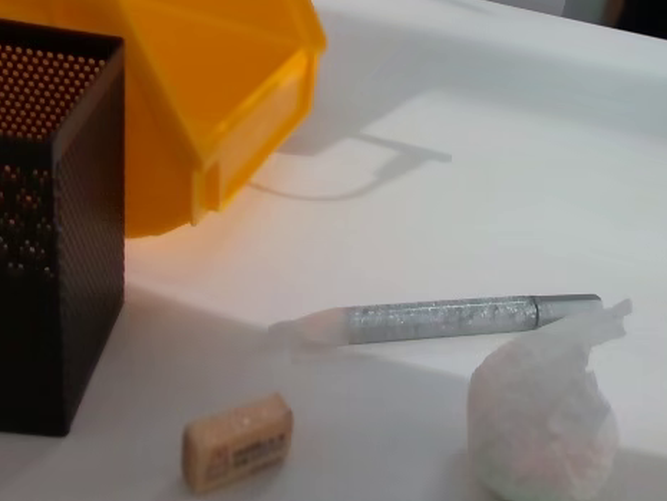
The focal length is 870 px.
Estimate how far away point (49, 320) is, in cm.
25.7
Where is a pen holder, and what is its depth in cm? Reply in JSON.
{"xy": [58, 79], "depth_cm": 29.0}
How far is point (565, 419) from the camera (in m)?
0.266
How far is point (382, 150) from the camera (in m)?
0.479
